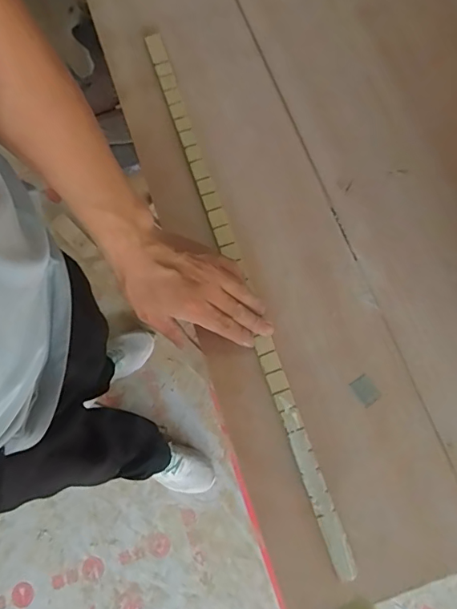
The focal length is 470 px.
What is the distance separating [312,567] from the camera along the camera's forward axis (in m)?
0.446

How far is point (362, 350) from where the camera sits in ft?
1.675

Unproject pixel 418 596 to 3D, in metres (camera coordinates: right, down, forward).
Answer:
(0.443, 0.679, 1.097)

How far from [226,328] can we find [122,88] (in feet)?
1.195

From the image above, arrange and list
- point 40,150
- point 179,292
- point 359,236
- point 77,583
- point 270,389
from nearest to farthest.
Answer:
point 40,150
point 179,292
point 270,389
point 359,236
point 77,583

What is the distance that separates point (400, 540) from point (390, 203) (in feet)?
1.206

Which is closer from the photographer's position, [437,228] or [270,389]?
[270,389]

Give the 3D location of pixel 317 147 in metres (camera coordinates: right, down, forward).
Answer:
(0.111, -0.197, 0.589)

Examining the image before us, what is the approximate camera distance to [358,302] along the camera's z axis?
526 millimetres

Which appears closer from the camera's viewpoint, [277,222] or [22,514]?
[277,222]

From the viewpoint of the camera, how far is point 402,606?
1.100 meters

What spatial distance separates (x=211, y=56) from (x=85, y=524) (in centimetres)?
107.2

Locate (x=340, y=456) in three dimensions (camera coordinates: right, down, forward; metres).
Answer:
(0.114, 0.155, 0.481)

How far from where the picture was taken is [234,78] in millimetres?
611

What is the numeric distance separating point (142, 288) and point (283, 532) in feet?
0.892

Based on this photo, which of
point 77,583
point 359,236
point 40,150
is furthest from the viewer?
point 77,583

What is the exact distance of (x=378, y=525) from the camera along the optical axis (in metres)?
0.459

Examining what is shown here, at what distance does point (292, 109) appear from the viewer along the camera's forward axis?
0.602 meters

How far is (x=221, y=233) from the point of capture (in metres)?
0.549

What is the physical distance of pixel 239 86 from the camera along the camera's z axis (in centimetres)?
60.8

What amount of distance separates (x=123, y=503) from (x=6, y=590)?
0.335 meters

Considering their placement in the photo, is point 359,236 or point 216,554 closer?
point 359,236

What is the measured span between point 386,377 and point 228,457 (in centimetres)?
77.8
